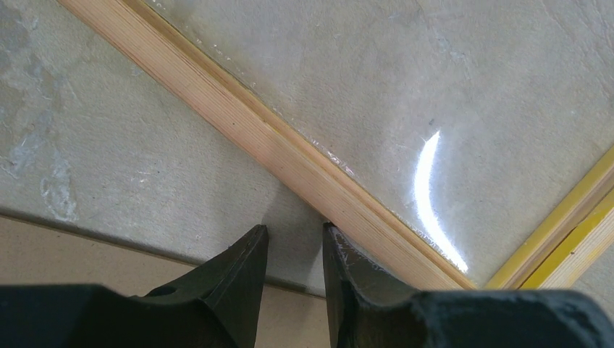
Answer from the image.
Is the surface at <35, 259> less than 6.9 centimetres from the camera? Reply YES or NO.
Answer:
NO
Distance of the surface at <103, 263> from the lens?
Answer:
14.1 centimetres
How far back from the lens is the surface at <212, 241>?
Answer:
14.9 centimetres
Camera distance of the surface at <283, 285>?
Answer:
15.7 centimetres
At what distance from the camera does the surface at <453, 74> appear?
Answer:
14.9 centimetres
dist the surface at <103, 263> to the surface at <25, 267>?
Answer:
3.2 centimetres
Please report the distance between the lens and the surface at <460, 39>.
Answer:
14.6 centimetres
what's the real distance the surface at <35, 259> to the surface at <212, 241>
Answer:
7.6 centimetres
